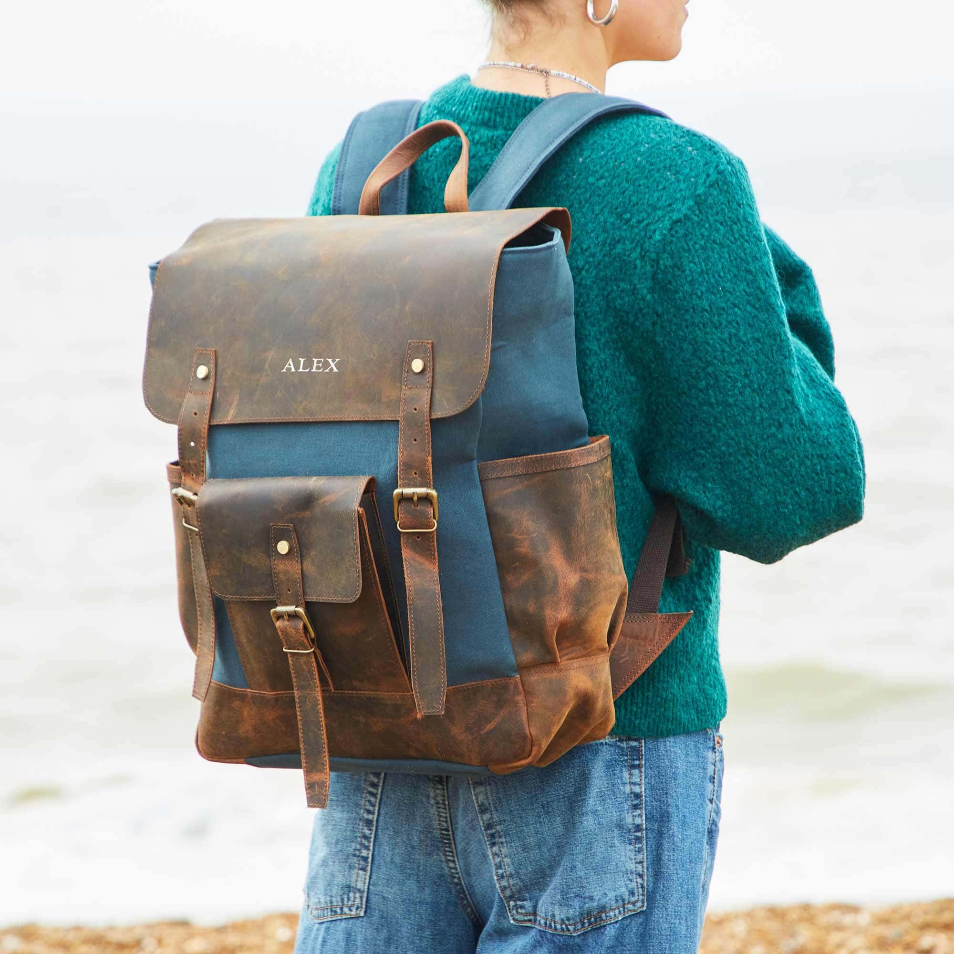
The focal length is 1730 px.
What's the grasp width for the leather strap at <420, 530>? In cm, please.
2.7cm

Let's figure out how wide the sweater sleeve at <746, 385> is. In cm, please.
15.5cm

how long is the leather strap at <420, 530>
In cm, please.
29.2cm

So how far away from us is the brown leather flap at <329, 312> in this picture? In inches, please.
54.5in

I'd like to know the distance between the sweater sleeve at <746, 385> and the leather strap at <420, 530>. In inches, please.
11.5in

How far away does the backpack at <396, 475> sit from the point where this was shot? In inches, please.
53.3in

